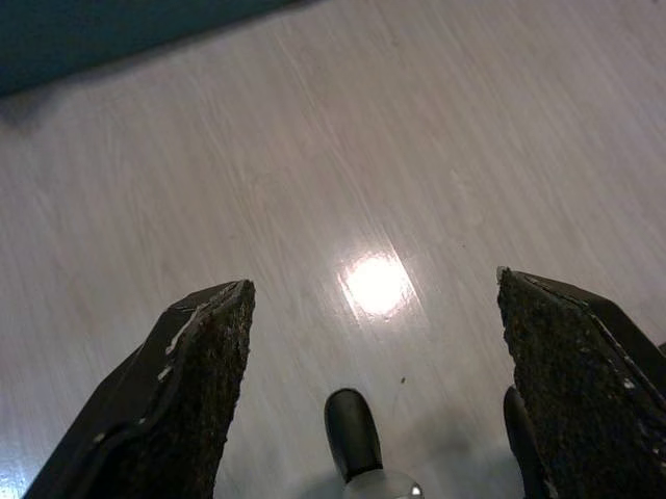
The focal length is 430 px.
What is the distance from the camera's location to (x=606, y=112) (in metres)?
0.78

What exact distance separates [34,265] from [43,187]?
5.03 inches

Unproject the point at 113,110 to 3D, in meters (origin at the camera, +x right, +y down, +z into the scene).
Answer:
(-0.371, -0.233, 0.715)

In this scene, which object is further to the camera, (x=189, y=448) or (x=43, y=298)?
(x=43, y=298)

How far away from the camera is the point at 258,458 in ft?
1.97

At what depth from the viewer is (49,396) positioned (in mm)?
604

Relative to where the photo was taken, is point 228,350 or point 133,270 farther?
point 133,270

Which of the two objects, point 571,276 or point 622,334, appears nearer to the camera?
point 622,334

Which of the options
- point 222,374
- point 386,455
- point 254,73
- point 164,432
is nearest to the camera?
point 164,432

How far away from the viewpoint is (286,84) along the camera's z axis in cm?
73.6

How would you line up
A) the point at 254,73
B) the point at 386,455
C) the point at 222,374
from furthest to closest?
1. the point at 254,73
2. the point at 386,455
3. the point at 222,374

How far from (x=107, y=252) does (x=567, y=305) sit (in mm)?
698

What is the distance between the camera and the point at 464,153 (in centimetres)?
72.5

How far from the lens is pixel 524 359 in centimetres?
9.2

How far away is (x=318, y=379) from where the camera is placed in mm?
625

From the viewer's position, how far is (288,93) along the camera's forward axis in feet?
2.40

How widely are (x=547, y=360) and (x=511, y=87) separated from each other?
0.80 metres

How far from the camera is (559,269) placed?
68.1 centimetres

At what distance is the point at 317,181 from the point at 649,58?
2.305ft

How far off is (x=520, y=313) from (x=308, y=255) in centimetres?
58.0

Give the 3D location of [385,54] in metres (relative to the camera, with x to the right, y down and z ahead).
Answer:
(0.093, -0.349, 0.760)

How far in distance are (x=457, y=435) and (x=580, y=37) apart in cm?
77.0

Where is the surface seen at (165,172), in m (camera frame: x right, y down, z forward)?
(-0.273, -0.124, 0.691)
